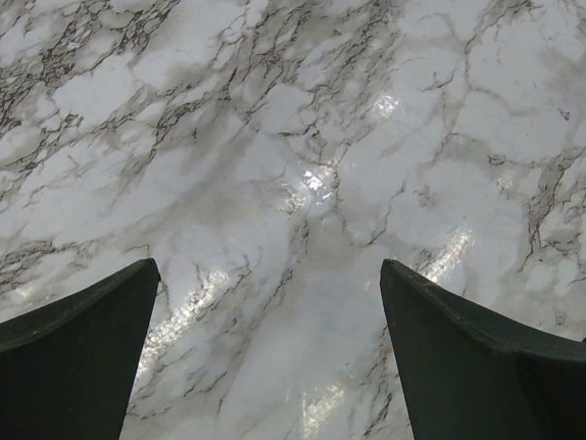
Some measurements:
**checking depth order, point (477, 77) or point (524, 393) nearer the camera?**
Point (524, 393).

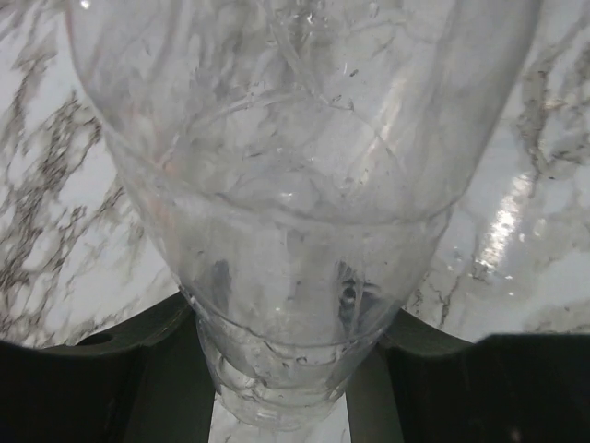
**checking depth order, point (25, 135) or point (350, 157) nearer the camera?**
Point (350, 157).

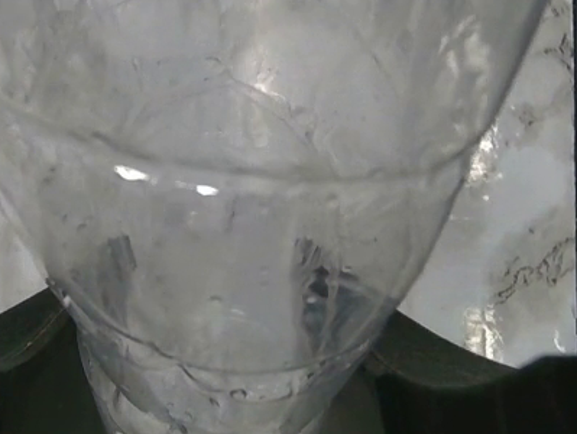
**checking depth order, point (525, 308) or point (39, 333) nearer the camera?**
Point (39, 333).

